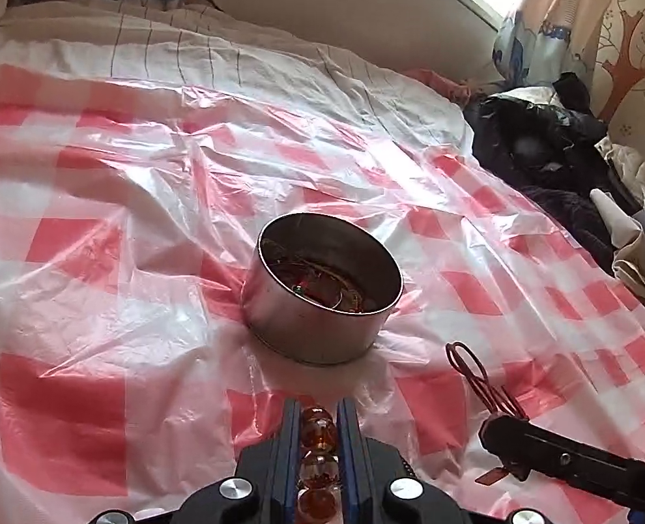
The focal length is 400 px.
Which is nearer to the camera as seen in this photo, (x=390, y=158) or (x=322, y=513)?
(x=322, y=513)

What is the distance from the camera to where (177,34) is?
1.979ft

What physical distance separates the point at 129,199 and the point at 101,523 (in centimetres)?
23.1

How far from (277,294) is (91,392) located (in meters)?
0.11

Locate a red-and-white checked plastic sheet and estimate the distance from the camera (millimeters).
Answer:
(56, 302), 157 millimeters

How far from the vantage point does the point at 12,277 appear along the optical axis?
0.478 ft

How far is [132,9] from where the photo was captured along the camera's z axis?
61.3 centimetres

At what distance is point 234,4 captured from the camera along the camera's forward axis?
2.808ft

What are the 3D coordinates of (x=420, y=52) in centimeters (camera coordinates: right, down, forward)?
(31.6, -68.7, 115.5)

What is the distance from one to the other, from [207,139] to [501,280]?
0.33 metres

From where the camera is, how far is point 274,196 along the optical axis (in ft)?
1.17

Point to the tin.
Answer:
(326,302)

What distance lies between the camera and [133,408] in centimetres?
14.8

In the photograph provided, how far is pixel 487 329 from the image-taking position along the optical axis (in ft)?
1.07

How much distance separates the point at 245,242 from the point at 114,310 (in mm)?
133

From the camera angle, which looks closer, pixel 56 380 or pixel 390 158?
pixel 56 380

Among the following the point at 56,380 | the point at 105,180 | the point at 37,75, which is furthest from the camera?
the point at 37,75

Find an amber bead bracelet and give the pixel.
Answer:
[316, 463]

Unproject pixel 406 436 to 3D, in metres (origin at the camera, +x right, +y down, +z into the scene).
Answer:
(0.050, 0.100, 0.215)

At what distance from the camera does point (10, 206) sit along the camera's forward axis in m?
0.19
